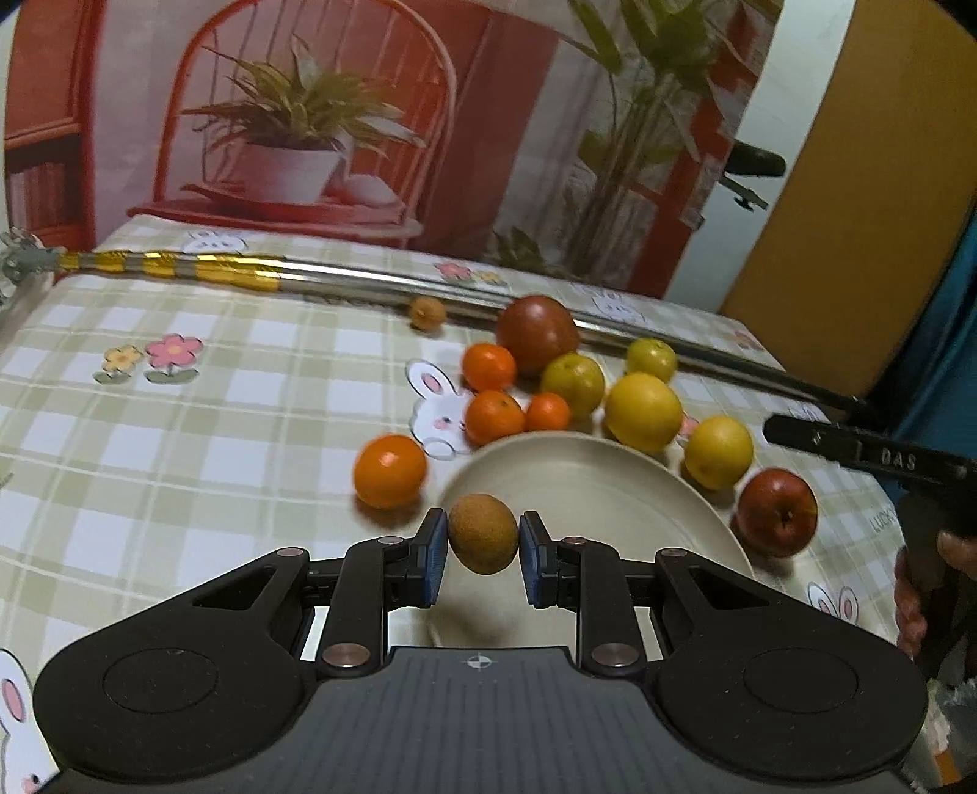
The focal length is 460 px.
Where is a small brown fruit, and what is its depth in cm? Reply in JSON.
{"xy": [483, 533], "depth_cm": 14.0}
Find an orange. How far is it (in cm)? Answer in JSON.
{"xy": [391, 464], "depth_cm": 21.2}
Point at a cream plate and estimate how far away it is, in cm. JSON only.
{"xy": [588, 486], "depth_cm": 26.8}
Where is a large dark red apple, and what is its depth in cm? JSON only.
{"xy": [778, 506], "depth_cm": 25.2}
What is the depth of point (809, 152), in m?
0.490
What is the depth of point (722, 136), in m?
0.619
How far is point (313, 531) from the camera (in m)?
0.205
